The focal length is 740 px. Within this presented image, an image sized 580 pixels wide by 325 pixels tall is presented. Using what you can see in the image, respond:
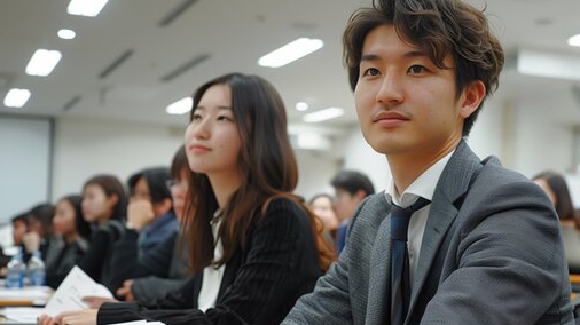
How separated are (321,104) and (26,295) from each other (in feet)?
30.0

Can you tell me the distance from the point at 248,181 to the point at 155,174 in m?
2.32

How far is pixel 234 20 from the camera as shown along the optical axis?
749cm

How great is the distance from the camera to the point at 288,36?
808 cm

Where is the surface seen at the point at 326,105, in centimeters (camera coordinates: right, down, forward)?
(61, -96, 1256)

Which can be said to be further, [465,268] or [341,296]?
[341,296]

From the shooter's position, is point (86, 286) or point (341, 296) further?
point (86, 286)

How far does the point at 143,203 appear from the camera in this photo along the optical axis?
4193mm

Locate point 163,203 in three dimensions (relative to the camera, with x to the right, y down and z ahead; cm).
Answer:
(-73, 24, 428)

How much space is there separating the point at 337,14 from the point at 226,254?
210 inches

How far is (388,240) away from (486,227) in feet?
0.91

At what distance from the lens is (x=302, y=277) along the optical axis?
199 cm

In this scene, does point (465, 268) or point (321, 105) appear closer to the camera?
point (465, 268)

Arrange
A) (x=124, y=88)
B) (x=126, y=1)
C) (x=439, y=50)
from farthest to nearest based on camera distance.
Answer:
(x=124, y=88) → (x=126, y=1) → (x=439, y=50)

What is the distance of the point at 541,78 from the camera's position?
8.99 metres

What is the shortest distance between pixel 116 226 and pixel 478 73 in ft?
10.9

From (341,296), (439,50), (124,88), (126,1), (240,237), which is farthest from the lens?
(124,88)

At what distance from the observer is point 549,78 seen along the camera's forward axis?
8.77 m

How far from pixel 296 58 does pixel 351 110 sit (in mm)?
3879

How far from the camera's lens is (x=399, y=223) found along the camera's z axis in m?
1.28

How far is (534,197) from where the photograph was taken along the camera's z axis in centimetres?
107

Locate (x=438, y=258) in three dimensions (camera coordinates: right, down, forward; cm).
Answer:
(23, 15, 116)

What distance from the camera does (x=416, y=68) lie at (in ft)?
4.11
